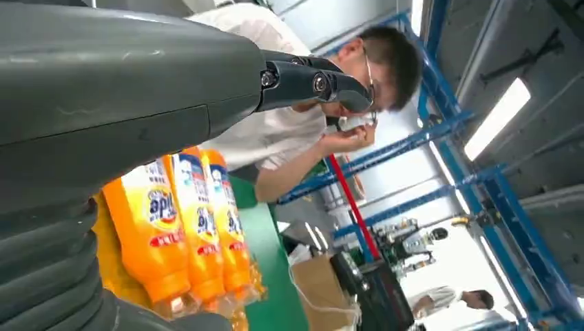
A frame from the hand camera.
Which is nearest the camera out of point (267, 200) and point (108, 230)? Point (108, 230).
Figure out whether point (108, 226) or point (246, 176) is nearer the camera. Point (108, 226).
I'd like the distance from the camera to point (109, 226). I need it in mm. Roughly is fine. 390 mm.
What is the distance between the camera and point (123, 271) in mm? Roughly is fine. 384 mm.
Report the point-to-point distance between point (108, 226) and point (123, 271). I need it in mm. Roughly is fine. 62 mm.
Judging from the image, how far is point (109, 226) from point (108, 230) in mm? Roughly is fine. 6 mm.
